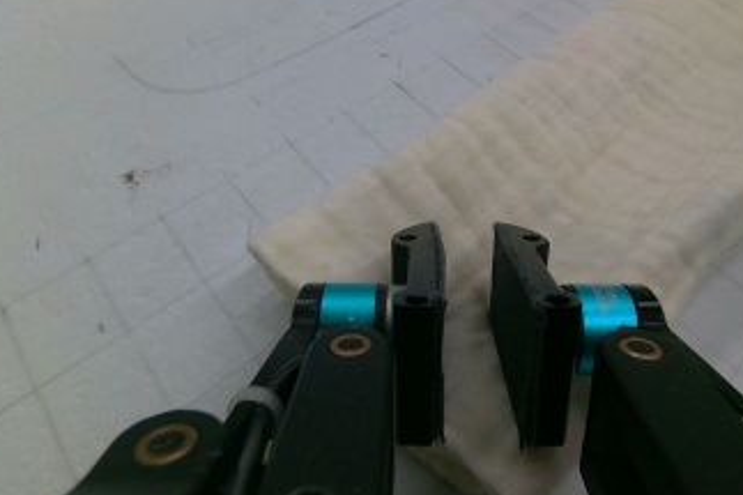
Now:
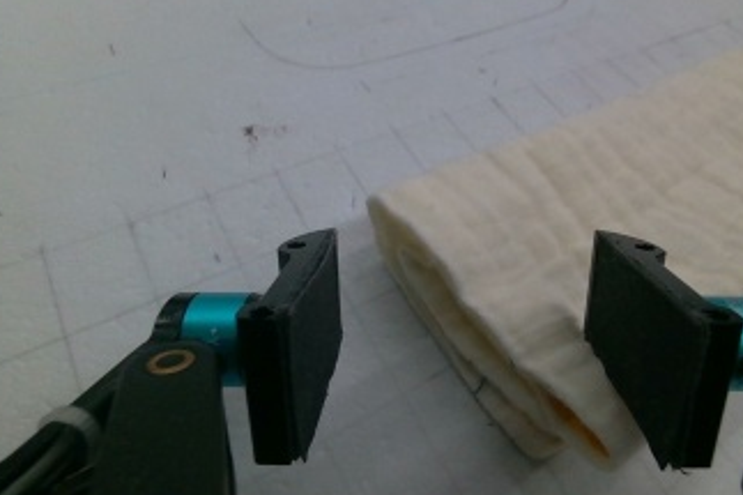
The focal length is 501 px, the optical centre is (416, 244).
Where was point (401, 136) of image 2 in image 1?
[298, 148]
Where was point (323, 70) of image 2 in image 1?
[214, 90]
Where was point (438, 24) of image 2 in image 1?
[337, 13]
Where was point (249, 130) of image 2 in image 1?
[130, 175]
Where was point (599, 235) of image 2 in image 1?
[495, 230]
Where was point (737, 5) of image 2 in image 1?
out of view
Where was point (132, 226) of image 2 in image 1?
[5, 311]
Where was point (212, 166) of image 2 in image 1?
[91, 225]
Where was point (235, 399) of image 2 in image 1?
hidden
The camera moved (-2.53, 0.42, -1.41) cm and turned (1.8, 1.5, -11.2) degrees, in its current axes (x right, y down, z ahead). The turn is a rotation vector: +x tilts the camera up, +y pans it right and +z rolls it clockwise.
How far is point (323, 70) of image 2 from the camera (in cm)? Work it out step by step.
Same point in image 1: (214, 90)
Lens distortion: small
Corrected for the turn = (214, 90) rotated by (-1.8, -1.5, 11.2) degrees = (233, 68)
Parallax in x = 233 - 323 = -90 px
Pixels from centre = 233 - 416 = -183 px
Depth = (focal length * move right - pixels from centre * move ahead) / parallax = (501 * (-2.53) - (-183) * (-1.41)) / (-90) = (-1267.53 - 258.03) / (-90) = -1525.56 / (-90) = 17.0 cm
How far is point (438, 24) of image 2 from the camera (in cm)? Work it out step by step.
Same point in image 1: (337, 13)
Lens distortion: small
Corrected for the turn = (337, 13) rotated by (-1.8, -1.5, 11.2) degrees = (369, 19)
Parallax in x = 369 - 438 = -69 px
Pixels from centre = 369 - 416 = -47 px
Depth = (focal length * move right - pixels from centre * move ahead) / parallax = (501 * (-2.53) - (-47) * (-1.41)) / (-69) = (-1267.53 - 66.27) / (-69) = -1333.8 / (-69) = 19.3 cm
